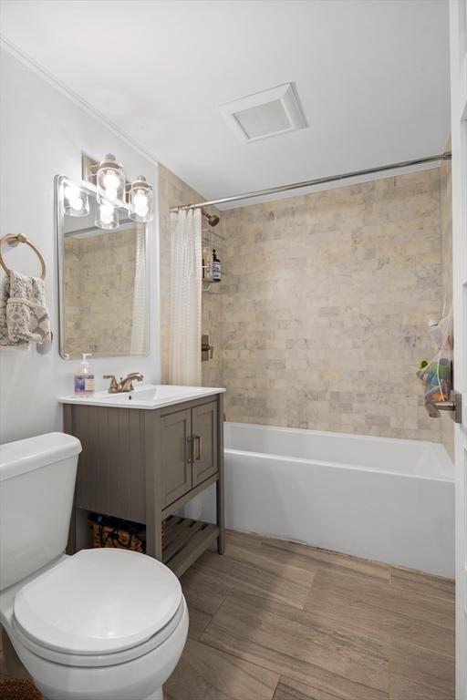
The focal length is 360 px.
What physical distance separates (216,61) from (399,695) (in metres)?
2.64

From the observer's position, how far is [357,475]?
6.75ft

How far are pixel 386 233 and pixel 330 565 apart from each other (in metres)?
2.33

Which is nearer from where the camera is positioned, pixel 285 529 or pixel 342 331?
pixel 285 529

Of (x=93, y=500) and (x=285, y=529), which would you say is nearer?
(x=93, y=500)

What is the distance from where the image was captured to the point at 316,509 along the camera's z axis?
84.8 inches

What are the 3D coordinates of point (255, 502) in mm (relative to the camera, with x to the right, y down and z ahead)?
(143, 981, 2295)

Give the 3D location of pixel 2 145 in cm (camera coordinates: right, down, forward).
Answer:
(-97, -86, 150)

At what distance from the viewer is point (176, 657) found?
1.00 m

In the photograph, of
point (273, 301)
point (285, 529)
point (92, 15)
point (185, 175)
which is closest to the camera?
point (92, 15)

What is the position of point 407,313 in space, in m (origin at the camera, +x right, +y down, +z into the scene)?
(1.33, -0.28, 2.73)

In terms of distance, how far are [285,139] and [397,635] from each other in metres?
2.65

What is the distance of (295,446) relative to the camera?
3012 mm

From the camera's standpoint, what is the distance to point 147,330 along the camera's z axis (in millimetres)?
2350

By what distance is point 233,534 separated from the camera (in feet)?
7.52

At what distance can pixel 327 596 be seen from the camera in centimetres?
173

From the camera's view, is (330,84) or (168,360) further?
(168,360)

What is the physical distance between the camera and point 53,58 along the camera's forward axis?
63.6 inches

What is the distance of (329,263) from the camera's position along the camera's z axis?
297 cm

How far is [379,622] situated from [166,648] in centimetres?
109

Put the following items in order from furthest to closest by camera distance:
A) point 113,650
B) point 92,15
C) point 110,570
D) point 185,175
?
point 185,175, point 92,15, point 110,570, point 113,650

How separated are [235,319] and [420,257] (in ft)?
5.24

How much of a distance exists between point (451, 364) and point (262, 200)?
101 inches
